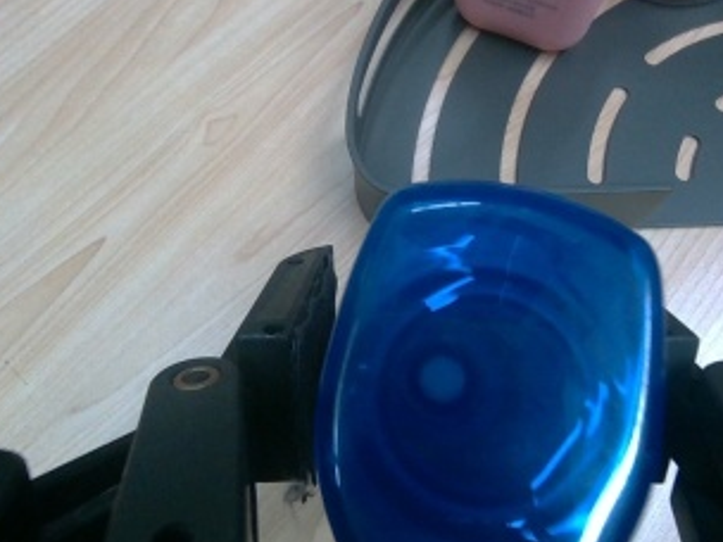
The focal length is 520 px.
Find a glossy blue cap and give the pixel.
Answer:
(486, 381)

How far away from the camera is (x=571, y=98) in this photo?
0.808 ft

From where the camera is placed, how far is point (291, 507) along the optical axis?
7.81 inches

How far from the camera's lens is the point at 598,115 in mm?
242

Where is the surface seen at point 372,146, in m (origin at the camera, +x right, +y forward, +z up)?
(0.005, 0.245, 0.059)

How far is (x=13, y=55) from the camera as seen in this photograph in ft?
0.913

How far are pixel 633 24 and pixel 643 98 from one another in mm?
45

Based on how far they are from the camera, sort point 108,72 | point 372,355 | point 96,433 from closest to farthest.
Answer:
point 372,355 < point 96,433 < point 108,72

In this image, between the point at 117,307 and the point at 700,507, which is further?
the point at 117,307

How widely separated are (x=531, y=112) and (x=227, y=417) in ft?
0.740

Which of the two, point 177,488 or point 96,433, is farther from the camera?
point 96,433

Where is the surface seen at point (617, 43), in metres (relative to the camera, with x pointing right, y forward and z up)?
(0.131, 0.254, 0.116)

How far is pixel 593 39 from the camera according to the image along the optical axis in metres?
0.256

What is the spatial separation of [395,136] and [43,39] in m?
0.194

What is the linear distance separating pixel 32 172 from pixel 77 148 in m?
0.023

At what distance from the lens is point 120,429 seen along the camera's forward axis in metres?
0.213

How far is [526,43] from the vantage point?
10.16 inches

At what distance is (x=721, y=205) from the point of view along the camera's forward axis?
222 millimetres
